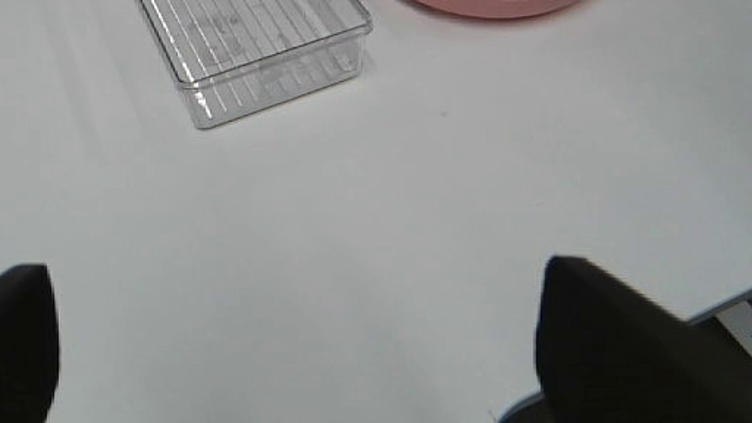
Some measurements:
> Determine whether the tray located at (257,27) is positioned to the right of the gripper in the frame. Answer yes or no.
no
